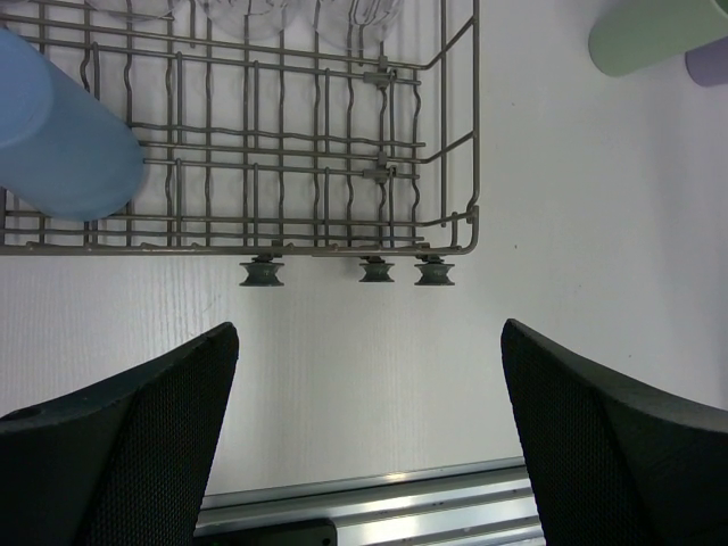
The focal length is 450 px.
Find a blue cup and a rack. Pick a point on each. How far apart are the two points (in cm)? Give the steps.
Blue cup: at (72, 159), depth: about 24.0 cm
Rack: at (287, 148), depth: about 37.1 cm
Difference in the image plane: about 10.2 cm
Depth difference = 37.1 - 24.0 = 13.1 cm
Distance = sqrt(difference in the image plane^2 + depth difference^2) = sqrt(10.2^2 + 13.1^2) = 16.6 cm
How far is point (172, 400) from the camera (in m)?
0.099
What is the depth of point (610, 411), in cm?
8.2
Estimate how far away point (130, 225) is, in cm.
33.8
